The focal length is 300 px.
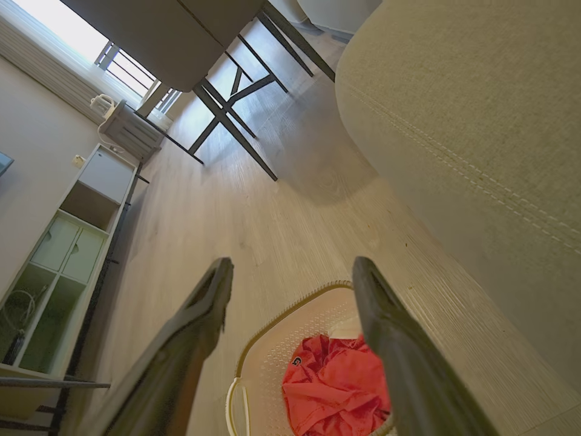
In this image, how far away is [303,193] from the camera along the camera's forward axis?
0.966 meters

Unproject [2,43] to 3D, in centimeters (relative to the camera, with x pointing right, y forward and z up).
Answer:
(-263.3, 257.8, 158.9)

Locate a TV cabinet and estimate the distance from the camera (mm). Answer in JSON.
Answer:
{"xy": [60, 260], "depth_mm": 1585}

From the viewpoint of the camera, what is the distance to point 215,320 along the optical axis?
0.089m

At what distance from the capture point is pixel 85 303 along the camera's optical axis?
1.548 metres

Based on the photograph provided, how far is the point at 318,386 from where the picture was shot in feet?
1.566

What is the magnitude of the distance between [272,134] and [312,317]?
1.040m

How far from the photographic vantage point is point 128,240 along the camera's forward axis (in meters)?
2.252

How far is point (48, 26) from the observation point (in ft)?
8.886

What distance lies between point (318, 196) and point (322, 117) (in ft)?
1.335

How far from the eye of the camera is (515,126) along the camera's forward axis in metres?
0.210

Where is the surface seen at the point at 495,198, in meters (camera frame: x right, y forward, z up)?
(0.150, 0.217, 0.014)

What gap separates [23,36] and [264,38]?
2261mm

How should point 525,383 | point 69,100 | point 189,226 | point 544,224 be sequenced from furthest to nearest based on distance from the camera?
point 69,100
point 189,226
point 525,383
point 544,224

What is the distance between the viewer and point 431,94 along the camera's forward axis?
280 millimetres

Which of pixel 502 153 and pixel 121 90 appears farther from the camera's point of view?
pixel 121 90

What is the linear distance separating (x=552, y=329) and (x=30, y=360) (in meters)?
2.031

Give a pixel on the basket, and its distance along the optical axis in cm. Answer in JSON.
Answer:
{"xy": [284, 345], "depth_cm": 57.4}

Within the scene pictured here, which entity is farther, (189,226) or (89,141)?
(89,141)
